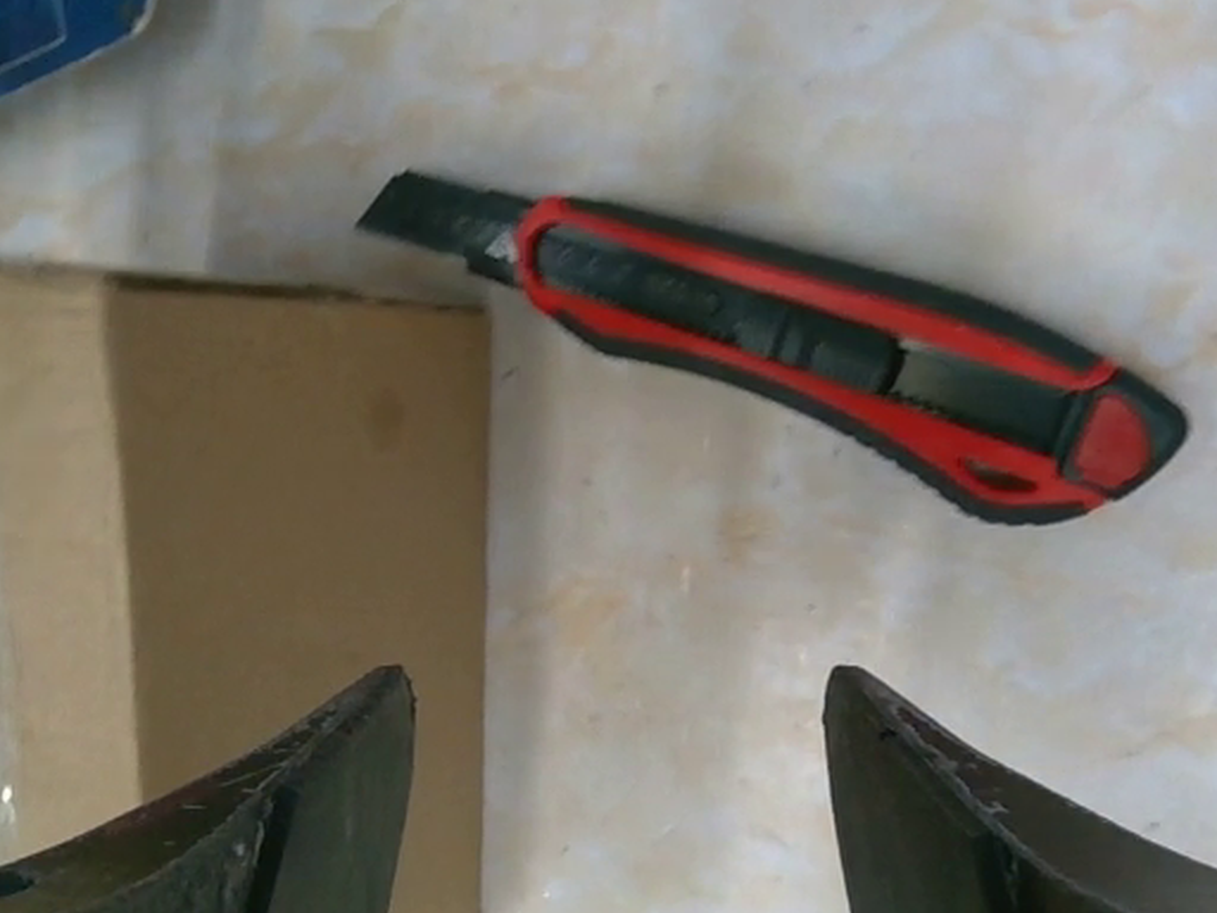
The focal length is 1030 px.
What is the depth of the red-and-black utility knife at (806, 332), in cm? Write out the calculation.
Real size ≈ 15.7 cm
Edges: (484, 190), (1143, 480)
Apparent size = √((1143 - 484)² + (480 - 190)²) = 720 px
Distance from the camera = focal length · real size / apparent size = 1030 · 15.7 / 720 = 22.5 cm
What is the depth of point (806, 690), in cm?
24.5
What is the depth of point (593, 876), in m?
0.275
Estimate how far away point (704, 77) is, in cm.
22.9
